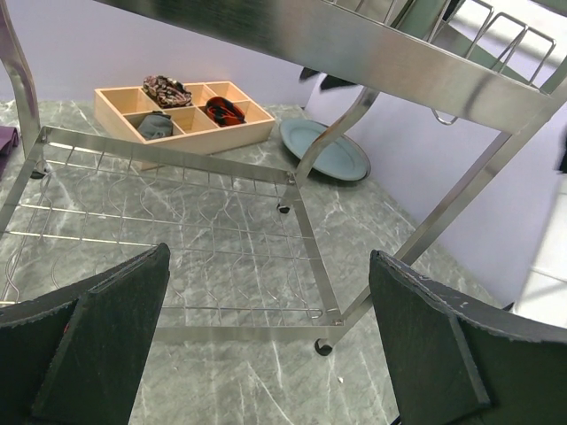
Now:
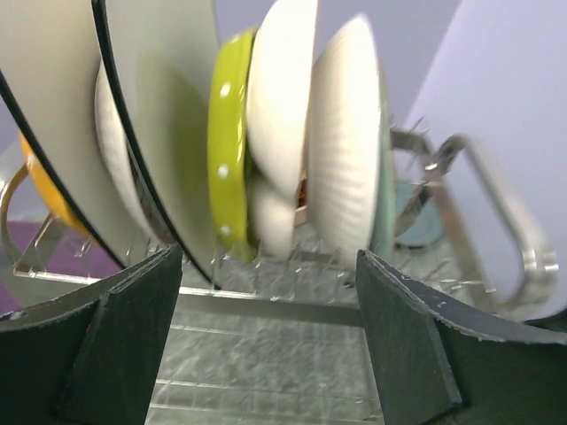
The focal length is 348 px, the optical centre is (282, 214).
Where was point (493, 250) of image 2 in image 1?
[412, 182]
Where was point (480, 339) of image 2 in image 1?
on the gripper
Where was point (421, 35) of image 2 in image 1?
out of view
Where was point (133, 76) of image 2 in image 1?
out of view
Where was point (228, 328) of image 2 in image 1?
[142, 251]
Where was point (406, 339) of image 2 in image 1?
on the gripper
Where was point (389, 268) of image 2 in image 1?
on the gripper
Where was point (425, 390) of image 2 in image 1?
on the gripper
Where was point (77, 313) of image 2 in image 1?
on the gripper
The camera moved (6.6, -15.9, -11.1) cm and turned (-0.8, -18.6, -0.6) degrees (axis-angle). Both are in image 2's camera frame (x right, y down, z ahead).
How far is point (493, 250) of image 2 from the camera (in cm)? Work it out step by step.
In image 1: (412, 182)
Lens distortion: small
Corrected for the turn = (412, 182) rotated by (0.8, 18.6, 0.6) degrees = (565, 172)
Parallax in y = 172 - 250 = -78 px
Pixels from centre = 172 - 214 = -42 px
Depth = (focal length × move down - pixels from centre × move ahead) / parallax = (348 × (-15.9) - (-42) × (-11.1)) / (-78) = (-5533.2 - 466.2) / (-78) = -5999.4 / (-78) = 76.9 cm
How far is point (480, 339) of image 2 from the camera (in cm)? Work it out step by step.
In image 1: it moves with the camera, so can't triangulate
Depth by eye ≈ 5.6 cm
